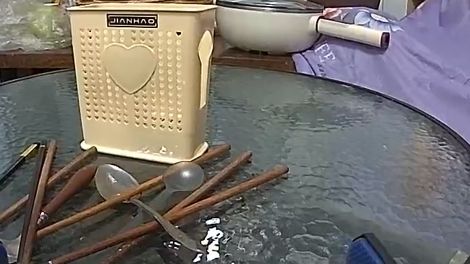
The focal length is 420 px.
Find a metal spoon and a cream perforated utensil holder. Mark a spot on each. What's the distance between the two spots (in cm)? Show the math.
Metal spoon: at (112, 179), depth ≈ 36.0 cm
Cream perforated utensil holder: at (142, 58), depth ≈ 39.7 cm
Gap in the image plane ≈ 11.2 cm
Depth gap = 39.7 - 36.0 = 3.7 cm
Distance = √(gap in the image plane² + depth gap²) = √(11.2² + 3.7²) = 11.8 cm
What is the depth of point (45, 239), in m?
0.301
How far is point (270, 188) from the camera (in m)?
0.383
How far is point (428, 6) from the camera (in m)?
1.048
